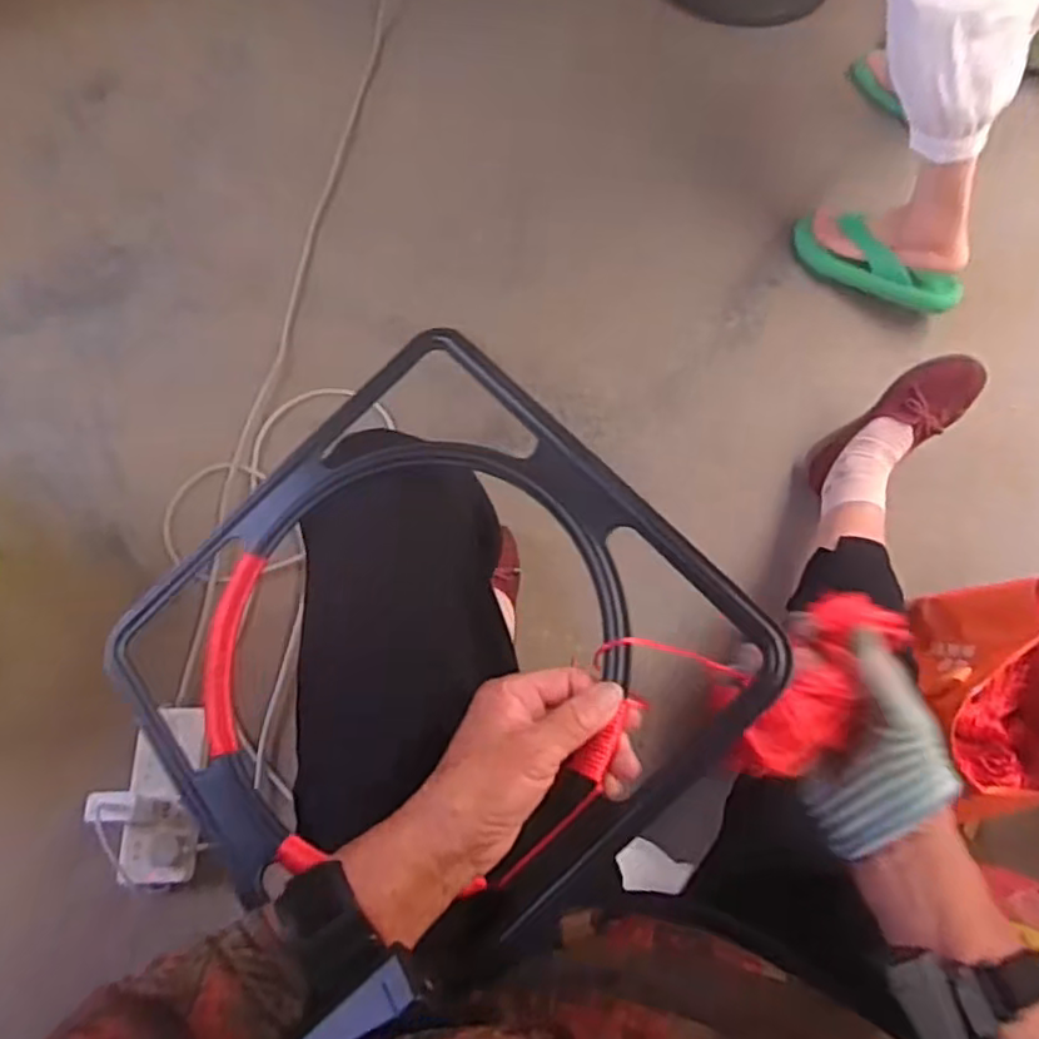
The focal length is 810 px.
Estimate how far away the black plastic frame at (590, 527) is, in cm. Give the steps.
Endpoints: (238, 892), (645, 501)
Physical size ≈ 34.4 cm
Size in pixels = √((645 - 238)² + (892 - 501)²) = 564 px
Distance from the camera = focal length · physical size / size in pixels = 810 · 34.4 / 564 = 49.4 cm
